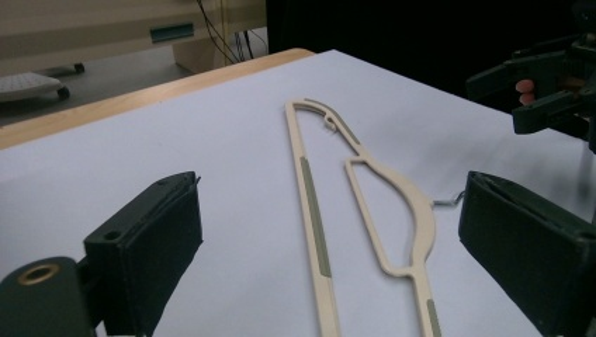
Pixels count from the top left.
> Point <207, 159> is how far from the camera? Round it.
34 centimetres
> How far from point <579, 52> is point <391, 79>? Round it.
31 centimetres
> Estimate, in the real 3D scene, the distance from point <548, 103> to point <117, 23>. Round it.
147 centimetres
> Point <117, 23> vs point <579, 52>, which is nearer the lens?
point <579, 52>
> closer one? point <548, 103> / point <391, 79>
point <548, 103>
> Which is at a greater distance from the camera, point <411, 257> or point <276, 35>?
point <276, 35>
> Can you estimate how far point <411, 257> is from point <207, 159>? Round it.
23 centimetres
